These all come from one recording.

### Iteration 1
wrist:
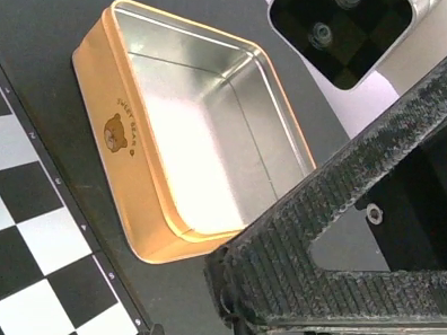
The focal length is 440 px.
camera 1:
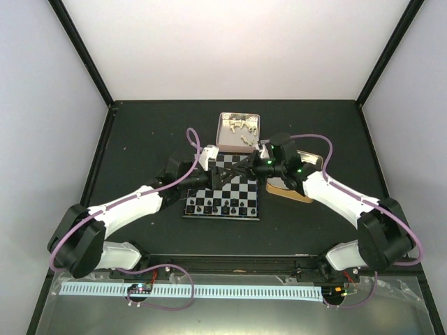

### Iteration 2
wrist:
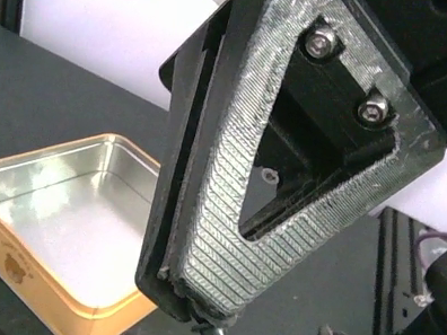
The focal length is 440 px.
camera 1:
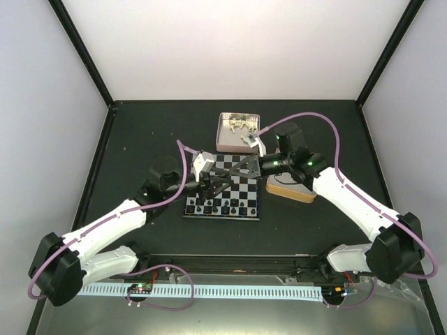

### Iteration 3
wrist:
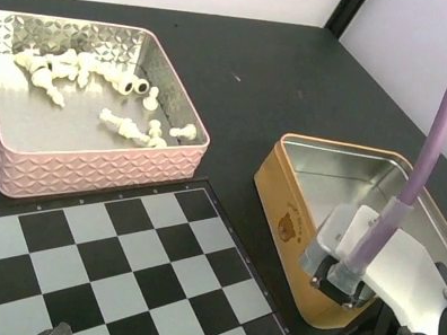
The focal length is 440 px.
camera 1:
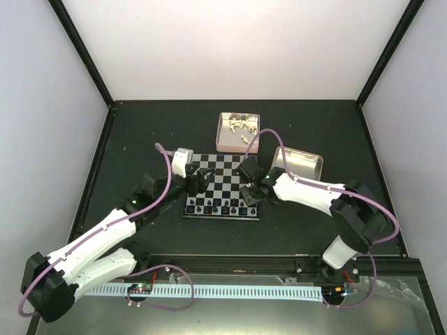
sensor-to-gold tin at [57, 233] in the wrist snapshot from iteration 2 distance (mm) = 425
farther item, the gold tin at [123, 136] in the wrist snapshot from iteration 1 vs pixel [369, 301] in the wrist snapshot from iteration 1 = gold tin at [123, 136] in the wrist snapshot from iteration 1
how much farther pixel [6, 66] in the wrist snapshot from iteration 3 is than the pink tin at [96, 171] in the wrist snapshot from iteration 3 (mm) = 73
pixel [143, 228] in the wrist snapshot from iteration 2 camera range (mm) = 474
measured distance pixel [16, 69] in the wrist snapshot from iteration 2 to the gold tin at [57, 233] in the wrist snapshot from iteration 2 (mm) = 347
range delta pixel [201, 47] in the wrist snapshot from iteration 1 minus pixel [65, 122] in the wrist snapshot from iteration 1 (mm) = 102
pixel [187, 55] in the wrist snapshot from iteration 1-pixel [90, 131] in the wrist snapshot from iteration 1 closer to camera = pixel [90, 131] in the wrist snapshot from iteration 1
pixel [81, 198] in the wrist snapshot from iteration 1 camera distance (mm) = 288
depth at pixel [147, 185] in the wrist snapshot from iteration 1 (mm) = 281
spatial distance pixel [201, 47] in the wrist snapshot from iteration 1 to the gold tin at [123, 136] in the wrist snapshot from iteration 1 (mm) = 151
